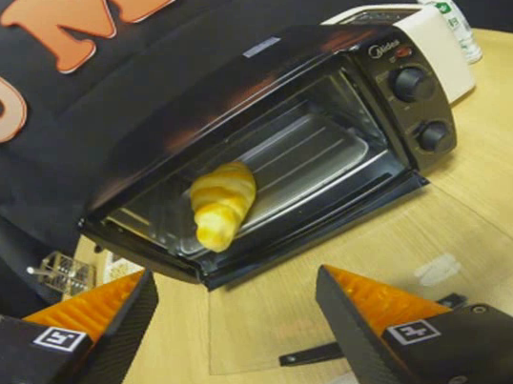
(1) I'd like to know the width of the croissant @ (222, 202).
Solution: 6.7cm
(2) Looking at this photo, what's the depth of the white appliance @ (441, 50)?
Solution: 28.4cm
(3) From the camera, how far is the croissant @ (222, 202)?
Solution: 32.8cm
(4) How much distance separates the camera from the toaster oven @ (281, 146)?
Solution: 40.1cm
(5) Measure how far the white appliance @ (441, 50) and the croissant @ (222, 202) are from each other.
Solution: 33.2cm
